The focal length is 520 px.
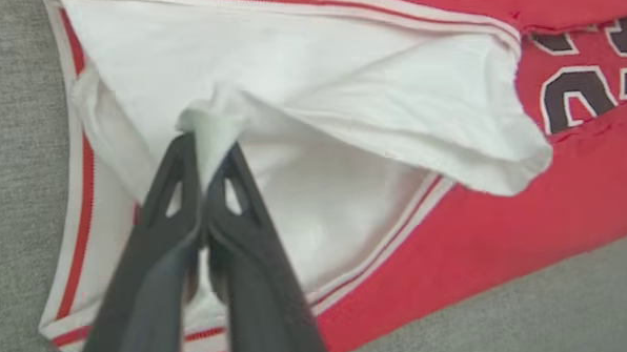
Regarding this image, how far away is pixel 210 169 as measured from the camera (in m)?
0.090

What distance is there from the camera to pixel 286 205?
18.0cm

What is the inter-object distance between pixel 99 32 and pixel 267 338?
0.118m

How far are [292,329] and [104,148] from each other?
4.29 inches

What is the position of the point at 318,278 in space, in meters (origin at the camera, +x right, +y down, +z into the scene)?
(0.001, 0.035, 0.186)

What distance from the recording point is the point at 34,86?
15.4cm

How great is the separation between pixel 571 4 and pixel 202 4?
182mm

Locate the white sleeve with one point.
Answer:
(309, 80)

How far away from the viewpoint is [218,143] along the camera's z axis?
9.4cm

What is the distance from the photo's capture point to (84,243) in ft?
0.512

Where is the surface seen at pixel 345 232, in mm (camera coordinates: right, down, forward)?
(10, 19, 192)

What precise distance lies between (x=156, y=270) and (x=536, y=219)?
203 millimetres

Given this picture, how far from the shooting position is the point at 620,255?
11.27 inches

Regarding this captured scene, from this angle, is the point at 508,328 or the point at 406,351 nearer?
the point at 406,351

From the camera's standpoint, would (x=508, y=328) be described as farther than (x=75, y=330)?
Yes

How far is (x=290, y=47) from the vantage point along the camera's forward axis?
175 mm

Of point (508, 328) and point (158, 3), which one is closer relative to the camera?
point (158, 3)

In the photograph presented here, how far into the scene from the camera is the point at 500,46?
19.0 cm
